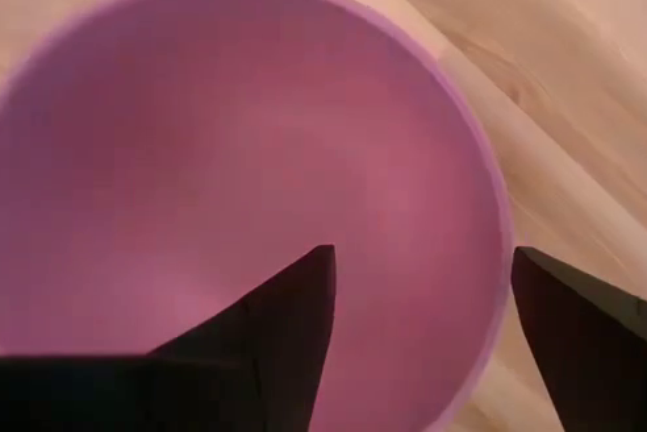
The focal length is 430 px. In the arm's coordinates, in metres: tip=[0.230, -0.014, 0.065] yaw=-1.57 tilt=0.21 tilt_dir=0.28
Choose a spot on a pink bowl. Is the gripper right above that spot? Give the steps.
Pink bowl: pixel (232, 183)
Going straight down, the gripper lands at: (420, 203)
Offset right in the image ~ -0.081 m
Offset up in the image ~ 0.011 m
Image right, in the arm's axes = (cos(yaw), sin(yaw)) = (cos(-1.57), sin(-1.57)) = (0.001, -1.000)
Image up, in the arm's axes = (-sin(yaw), cos(yaw)) = (1.000, 0.001)
Move = offset right * image right + offset up * image up = -0.081 * (0.001, -1.000) + 0.011 * (1.000, 0.001) = (0.011, 0.081) m
New position = tip + move = (0.230, -0.014) + (0.011, 0.081) = (0.241, 0.067) m
Distance to move = sqrt(0.011**2 + 0.081**2) = 0.082 m
Lined up (within 0.02 m)? 0.082 >= 0.02, so no
